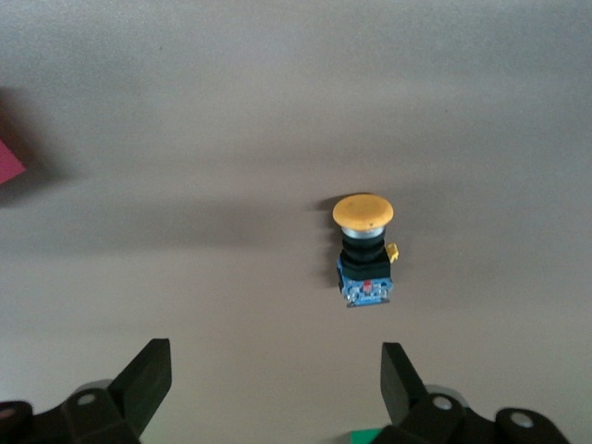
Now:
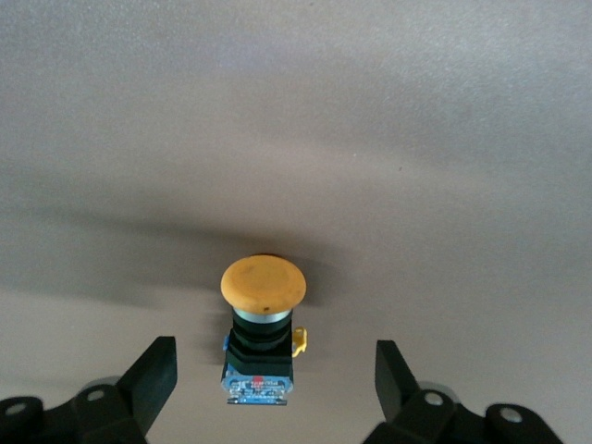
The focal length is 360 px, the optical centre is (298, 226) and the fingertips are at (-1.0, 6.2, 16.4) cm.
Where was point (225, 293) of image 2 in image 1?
[337, 219]
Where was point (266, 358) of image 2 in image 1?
[372, 265]
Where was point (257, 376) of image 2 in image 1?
[367, 281]
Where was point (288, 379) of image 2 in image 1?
[388, 280]
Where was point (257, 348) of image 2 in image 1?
[364, 259]
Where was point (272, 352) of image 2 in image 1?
[375, 261]
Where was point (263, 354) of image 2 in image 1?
[369, 263]
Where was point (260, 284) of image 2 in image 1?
[361, 211]
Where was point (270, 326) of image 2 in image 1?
[372, 239]
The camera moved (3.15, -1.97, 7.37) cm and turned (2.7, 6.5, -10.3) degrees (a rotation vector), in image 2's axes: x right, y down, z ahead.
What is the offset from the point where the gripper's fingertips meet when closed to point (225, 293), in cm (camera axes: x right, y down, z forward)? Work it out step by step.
In image 1: (337, 219)
Lens distortion: small
Corrected for the turn = (337, 219) rotated by (-2.7, -6.5, 10.3) degrees = (295, 239)
Shift in x = 295 − 225 = 70 px
Pixels from centre = 295 − 298 = -3 px
Depth = (focal length × move right − pixels from centre × move ahead) / shift = (360 × 3.15 − (-3) × 7.37) / 70 = (1134 − (-22.11)) / 70 = 1156.11 / 70 = 16.5 cm
Right of the camera = (x − centre x) × depth / focal length = (225 − 298) × 16.5 / 360 = -3.3 cm
Down from the camera = (y − centre y) × depth / focal length = (293 − 226) × 16.5 / 360 = 3.1 cm
Offset = (right, down, depth) − fingertips = (-3.3, 3.1, 16.5) − (-1.0, 6.2, 16.4) = (-2.3, -3.1, 0.1) cm
Would the fingertips close on that exact spot? no
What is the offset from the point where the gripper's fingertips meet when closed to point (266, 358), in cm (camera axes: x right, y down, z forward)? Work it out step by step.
In image 1: (372, 265)
Lens distortion: small
Corrected for the turn = (372, 265) rotated by (-2.7, -6.5, 10.3) degrees = (321, 290)
Shift in y = 290 − 358 = -68 px
Pixels from centre = 290 − 226 = 64 px
Depth = (focal length × move down − pixels from centre × move ahead) / shift = (360 × (-1.97) − 64 × 7.37) / (-68) = (-709.2 − 471.68) / (-68) = -1180.88 / (-68) = 17.4 cm
Right of the camera = (x − centre x) × depth / focal length = (266 − 298) × 17.4 / 360 = -1.5 cm
Down from the camera = (y − centre y) × depth / focal length = (358 − 226) × 17.4 / 360 = 6.4 cm
Offset = (right, down, depth) − fingertips = (-1.5, 6.4, 17.4) − (-1.0, 6.2, 16.4) = (-0.5, 0.2, 1.0) cm
Would the fingertips close on that exact spot? maybe
